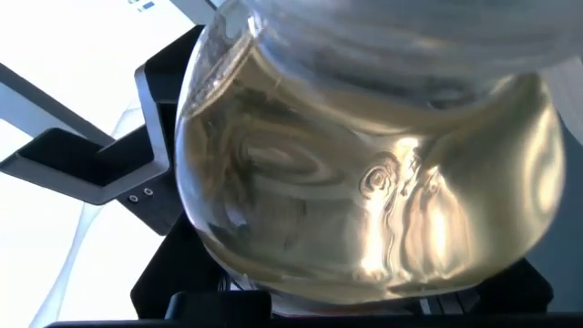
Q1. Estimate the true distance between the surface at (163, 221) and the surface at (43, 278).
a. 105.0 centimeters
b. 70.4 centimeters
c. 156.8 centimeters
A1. b

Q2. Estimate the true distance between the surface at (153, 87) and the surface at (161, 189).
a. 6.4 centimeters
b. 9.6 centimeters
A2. b

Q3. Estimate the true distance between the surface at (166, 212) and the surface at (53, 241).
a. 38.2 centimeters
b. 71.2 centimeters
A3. b

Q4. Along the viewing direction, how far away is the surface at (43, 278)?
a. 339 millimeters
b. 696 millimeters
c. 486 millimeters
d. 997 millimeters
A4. b

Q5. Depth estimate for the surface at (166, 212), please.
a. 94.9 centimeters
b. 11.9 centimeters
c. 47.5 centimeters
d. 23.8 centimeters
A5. d

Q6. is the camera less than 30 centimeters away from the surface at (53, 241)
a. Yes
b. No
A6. b

